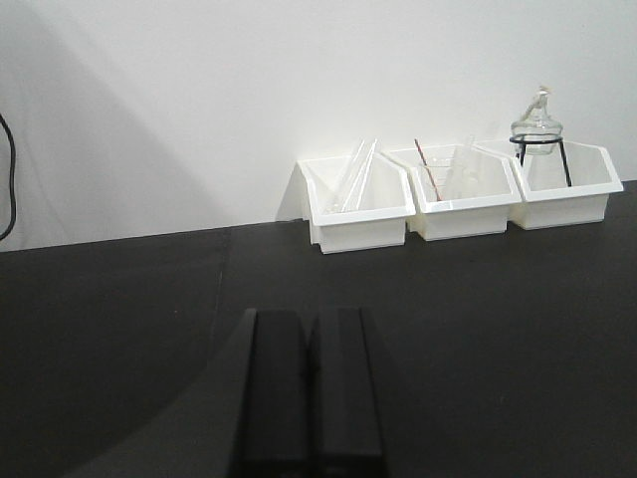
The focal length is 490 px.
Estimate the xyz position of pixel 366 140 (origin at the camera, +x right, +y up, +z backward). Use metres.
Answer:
(0.111, 0.145, -0.919)

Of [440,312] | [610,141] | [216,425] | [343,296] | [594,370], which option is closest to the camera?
[216,425]

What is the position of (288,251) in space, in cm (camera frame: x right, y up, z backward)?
(-3.0, -5.3, -77.4)

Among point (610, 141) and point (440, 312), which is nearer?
point (440, 312)

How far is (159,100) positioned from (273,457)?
2.812 feet

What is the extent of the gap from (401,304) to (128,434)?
1.042 feet

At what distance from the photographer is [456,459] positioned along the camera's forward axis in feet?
0.230

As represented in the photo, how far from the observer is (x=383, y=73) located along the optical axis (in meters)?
0.887

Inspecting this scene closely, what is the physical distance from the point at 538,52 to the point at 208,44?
59.7cm

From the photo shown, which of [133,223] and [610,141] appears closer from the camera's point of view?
[133,223]

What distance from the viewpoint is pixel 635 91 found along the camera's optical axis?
3.114ft

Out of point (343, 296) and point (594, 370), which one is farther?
point (343, 296)

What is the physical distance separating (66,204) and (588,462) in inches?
33.60

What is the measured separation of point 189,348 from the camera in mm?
523

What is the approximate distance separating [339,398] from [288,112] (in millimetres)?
835

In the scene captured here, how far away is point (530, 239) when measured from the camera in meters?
0.732

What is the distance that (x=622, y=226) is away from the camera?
0.752 m

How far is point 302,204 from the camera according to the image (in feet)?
3.077

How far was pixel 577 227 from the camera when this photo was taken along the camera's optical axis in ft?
2.520

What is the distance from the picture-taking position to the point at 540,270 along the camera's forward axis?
0.631 m

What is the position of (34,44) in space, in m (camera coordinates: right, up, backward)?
(-0.447, 0.285, -0.811)

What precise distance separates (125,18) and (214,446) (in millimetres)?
879

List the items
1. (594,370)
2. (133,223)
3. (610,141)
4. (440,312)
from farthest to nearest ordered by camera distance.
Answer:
1. (610,141)
2. (133,223)
3. (440,312)
4. (594,370)
